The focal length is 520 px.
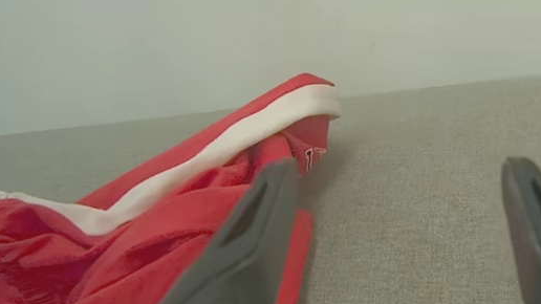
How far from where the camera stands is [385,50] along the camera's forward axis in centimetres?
61.9

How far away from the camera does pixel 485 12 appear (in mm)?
553

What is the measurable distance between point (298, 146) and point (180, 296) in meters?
0.219

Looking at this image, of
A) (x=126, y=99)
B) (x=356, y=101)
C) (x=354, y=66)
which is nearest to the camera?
(x=356, y=101)

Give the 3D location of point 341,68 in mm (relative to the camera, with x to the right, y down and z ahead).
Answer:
(89, -105, 648)

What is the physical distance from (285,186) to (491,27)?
537mm

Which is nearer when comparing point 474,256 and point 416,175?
point 474,256

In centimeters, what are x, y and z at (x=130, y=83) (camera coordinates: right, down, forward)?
(-17.8, -9.2, 76.6)

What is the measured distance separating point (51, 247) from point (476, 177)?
8.72 inches

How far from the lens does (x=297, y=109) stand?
301mm

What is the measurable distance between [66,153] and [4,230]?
0.855 feet

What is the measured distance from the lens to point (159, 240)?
23.9 cm

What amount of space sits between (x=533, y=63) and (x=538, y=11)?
62mm

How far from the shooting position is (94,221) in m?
0.270

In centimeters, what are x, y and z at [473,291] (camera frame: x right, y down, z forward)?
(9.2, 6.5, 22.1)

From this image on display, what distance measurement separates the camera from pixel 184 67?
2.383 feet

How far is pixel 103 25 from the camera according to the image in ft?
2.425

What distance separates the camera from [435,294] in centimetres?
22.8

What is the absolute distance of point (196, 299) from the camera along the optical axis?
83mm

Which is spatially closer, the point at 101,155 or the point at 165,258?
the point at 165,258

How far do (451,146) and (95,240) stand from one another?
0.709 ft

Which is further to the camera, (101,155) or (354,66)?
(354,66)

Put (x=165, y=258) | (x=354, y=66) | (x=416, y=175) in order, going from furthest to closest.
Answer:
(x=354, y=66), (x=416, y=175), (x=165, y=258)
